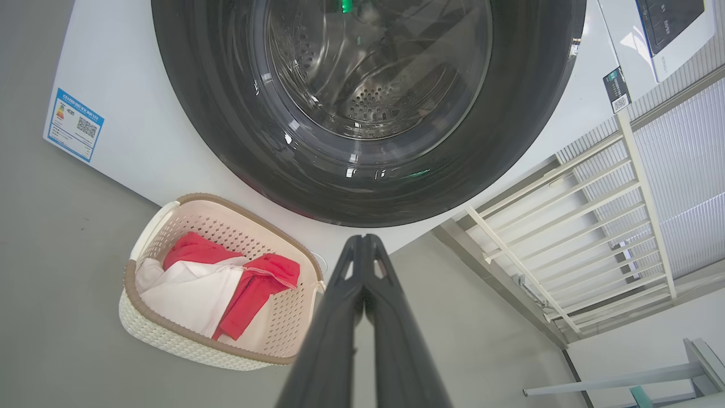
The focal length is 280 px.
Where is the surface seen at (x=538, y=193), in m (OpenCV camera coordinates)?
(0.975, -0.134, 1.519)

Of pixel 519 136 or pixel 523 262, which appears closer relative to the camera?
pixel 519 136

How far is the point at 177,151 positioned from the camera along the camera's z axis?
17.17 inches

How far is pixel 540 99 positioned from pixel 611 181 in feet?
5.03

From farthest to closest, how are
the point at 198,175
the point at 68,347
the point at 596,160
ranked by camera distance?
the point at 596,160
the point at 198,175
the point at 68,347

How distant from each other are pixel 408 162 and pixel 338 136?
11.8 centimetres

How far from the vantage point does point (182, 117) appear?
0.40m

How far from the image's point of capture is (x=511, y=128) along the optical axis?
368 mm

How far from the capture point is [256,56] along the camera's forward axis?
354mm

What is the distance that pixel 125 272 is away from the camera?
12.76 inches

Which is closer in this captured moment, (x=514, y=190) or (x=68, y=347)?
(x=68, y=347)

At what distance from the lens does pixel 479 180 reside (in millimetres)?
410

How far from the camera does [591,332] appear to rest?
6.950 feet

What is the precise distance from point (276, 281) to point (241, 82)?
1.031 feet

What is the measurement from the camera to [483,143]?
393mm

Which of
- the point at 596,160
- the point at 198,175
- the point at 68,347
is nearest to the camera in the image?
the point at 68,347

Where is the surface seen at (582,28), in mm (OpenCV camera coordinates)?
(241, -209, 288)

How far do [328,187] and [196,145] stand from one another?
21.5 cm

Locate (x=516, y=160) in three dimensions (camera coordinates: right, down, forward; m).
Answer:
(0.217, -0.081, 0.388)

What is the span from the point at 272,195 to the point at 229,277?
0.15 metres

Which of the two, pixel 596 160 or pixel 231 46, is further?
pixel 596 160

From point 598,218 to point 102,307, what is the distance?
2105 mm

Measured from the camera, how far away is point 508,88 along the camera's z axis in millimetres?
345
